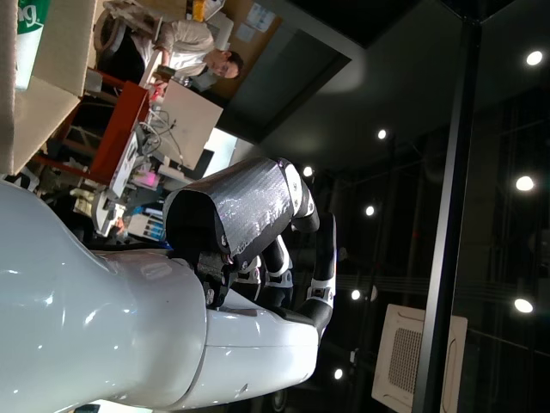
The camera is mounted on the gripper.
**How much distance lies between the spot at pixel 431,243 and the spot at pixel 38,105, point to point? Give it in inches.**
Around 130.7 in, point to point.

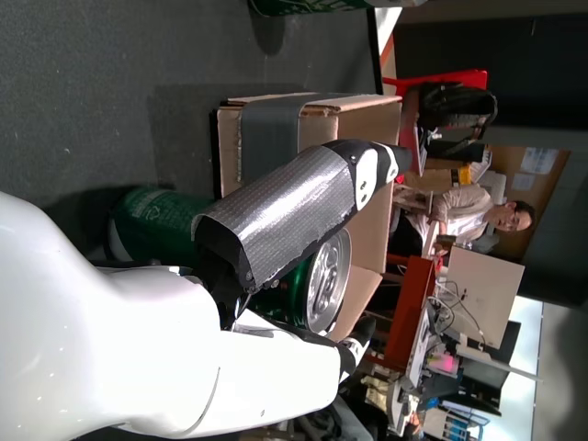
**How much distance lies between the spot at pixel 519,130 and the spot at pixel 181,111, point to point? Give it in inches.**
Around 151.5 in, point to point.

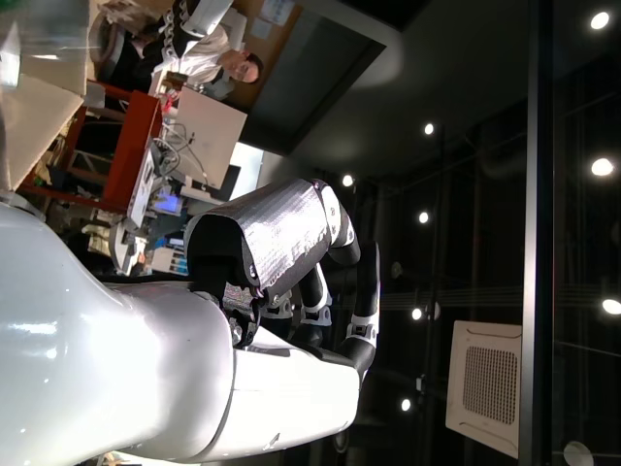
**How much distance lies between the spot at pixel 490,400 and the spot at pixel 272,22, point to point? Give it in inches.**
Around 159.5 in, point to point.

